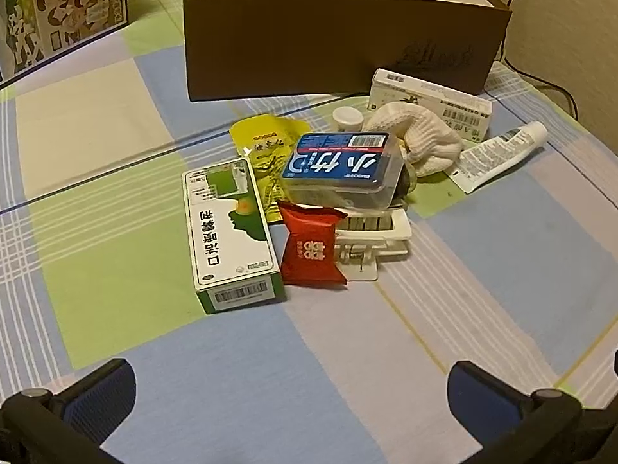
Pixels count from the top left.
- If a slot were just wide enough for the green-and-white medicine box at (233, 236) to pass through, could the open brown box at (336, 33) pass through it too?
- No
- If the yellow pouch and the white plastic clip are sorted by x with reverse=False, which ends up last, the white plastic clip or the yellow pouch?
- The white plastic clip
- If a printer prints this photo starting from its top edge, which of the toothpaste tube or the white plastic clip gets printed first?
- The toothpaste tube
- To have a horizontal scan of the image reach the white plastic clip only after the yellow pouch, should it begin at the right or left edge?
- Left
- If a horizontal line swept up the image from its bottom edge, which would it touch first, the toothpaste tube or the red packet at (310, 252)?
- The red packet
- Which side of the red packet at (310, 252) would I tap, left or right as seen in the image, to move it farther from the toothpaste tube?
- Right
